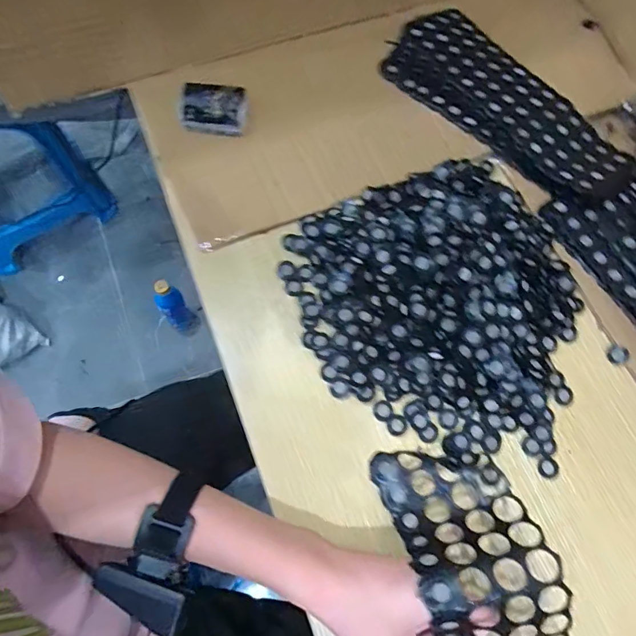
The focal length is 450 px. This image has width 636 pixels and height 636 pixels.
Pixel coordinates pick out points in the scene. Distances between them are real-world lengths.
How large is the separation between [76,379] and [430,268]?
1051 millimetres

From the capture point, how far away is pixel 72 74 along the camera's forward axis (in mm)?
556

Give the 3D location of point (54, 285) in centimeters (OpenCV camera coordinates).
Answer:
(-76.1, -9.3, 129.2)

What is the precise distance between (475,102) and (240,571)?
0.535m

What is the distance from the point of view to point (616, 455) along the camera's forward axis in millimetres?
415

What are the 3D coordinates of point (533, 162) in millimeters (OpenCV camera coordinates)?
(243, -176, 505)

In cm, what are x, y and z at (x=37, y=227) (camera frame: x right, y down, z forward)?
(-70.6, -22.8, 112.8)

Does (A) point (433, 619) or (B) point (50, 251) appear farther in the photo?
(B) point (50, 251)

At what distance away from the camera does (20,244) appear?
1.160 metres

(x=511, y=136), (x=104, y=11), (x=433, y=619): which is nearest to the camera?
(x=433, y=619)

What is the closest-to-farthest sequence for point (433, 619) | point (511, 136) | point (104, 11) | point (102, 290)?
point (433, 619)
point (104, 11)
point (511, 136)
point (102, 290)

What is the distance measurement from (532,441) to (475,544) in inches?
5.02

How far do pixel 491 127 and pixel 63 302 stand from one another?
4.118ft

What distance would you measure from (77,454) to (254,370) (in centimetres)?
14.9

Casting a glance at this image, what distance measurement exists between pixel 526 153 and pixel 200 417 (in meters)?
0.508

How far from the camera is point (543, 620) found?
298 mm

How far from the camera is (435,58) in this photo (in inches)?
21.13

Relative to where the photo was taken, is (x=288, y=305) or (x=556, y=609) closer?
(x=556, y=609)

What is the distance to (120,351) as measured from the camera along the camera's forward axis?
45.77 inches

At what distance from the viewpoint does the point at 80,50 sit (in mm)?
489

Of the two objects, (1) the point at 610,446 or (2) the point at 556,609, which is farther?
(1) the point at 610,446

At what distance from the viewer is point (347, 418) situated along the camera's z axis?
0.398m

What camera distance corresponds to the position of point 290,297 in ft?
1.411
